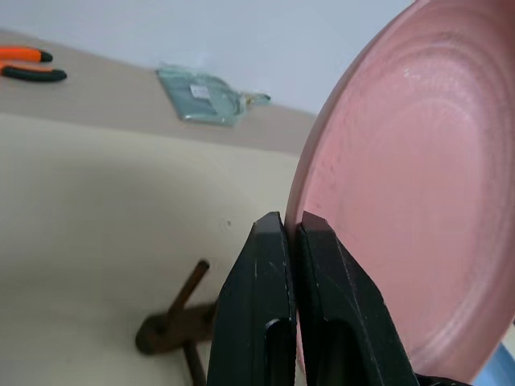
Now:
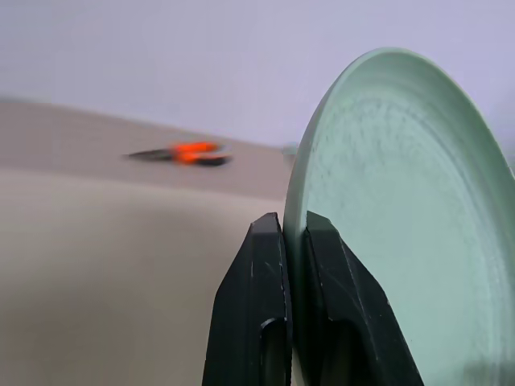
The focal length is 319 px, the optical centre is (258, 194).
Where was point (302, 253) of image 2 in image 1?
on the gripper
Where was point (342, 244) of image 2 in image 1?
on the gripper
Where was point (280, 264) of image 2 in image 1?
on the gripper
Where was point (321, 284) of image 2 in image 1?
on the gripper
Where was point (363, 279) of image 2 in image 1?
on the gripper
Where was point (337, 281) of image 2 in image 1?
on the gripper
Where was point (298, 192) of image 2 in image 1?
moved
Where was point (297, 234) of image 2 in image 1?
on the gripper
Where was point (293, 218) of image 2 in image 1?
on the gripper
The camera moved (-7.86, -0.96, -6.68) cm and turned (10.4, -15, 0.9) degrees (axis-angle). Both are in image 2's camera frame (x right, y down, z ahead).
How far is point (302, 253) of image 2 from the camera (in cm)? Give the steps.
In image 1: it moves with the camera, so can't triangulate
Estimated depth ≈ 7.8 cm
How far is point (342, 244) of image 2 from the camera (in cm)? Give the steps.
In image 1: it moves with the camera, so can't triangulate
Estimated depth ≈ 7.5 cm
